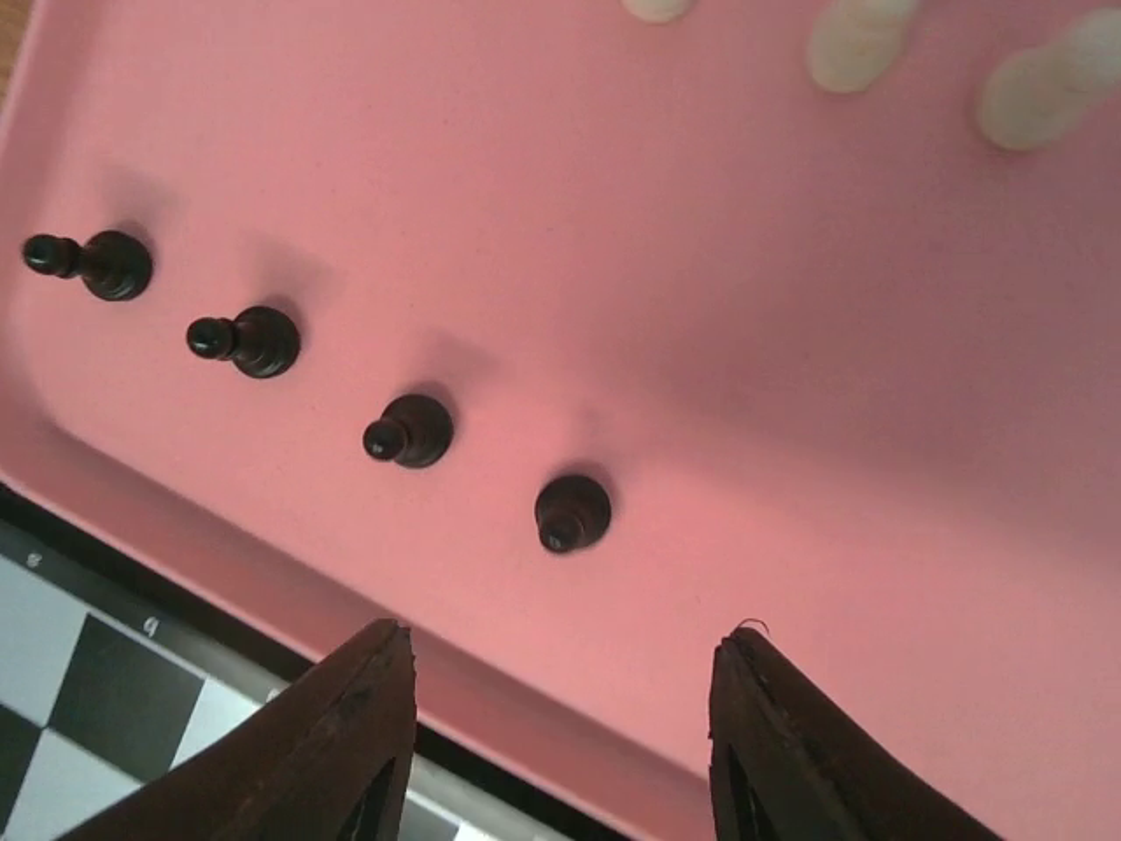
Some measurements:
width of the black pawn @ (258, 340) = 1.3 centimeters
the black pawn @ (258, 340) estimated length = 2.3 centimeters
